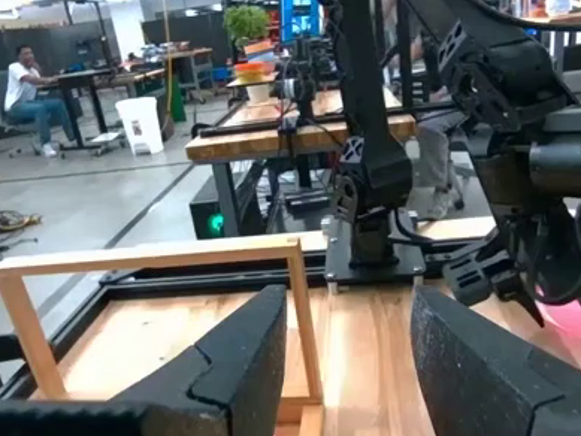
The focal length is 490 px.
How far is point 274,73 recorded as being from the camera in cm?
203.9

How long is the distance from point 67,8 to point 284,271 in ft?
18.29

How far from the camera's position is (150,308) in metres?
0.65

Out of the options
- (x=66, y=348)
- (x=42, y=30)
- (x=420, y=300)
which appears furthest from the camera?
(x=42, y=30)

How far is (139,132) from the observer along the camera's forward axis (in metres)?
5.47

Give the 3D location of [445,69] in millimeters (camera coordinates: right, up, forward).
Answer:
(133, 127, 408)

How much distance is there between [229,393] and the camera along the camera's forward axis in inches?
2.37

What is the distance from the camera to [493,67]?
0.37 meters

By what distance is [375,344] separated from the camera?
0.51m

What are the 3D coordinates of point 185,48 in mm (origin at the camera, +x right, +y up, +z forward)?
(-1173, 1910, 5524)

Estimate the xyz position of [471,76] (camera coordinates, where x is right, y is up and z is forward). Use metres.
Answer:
(0.146, 0.114, 0.386)

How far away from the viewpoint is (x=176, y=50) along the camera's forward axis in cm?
554.1

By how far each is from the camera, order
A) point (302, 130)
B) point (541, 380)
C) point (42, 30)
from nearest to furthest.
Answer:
point (541, 380) → point (302, 130) → point (42, 30)

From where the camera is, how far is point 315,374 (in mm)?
413

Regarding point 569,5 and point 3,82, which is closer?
point 569,5

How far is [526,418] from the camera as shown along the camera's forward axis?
0.193 feet

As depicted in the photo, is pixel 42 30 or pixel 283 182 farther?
pixel 42 30

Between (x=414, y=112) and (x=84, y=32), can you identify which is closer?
(x=414, y=112)

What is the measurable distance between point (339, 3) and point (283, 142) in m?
1.16

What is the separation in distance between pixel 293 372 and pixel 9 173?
18.896ft

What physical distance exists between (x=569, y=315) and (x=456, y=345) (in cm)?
50.5

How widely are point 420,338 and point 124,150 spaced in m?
6.06

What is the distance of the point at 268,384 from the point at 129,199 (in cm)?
420.5
